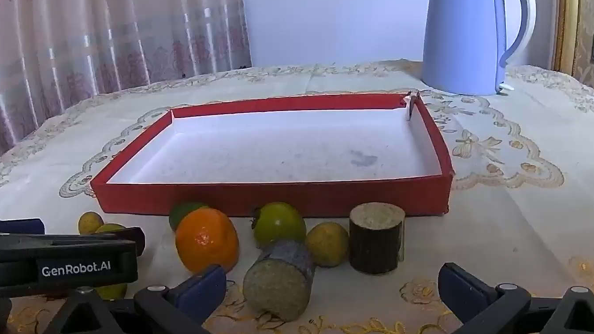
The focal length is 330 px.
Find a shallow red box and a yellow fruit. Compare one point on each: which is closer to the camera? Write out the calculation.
Shallow red box: at (327, 154), depth ≈ 33.2 cm
Yellow fruit: at (327, 241), depth ≈ 19.8 cm
Comparison: 19.8 < 33.2
Answer: yellow fruit
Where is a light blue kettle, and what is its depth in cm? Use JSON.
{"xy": [466, 52], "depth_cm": 47.2}
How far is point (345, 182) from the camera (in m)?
0.224
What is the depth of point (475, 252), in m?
0.206
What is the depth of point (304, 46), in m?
1.269
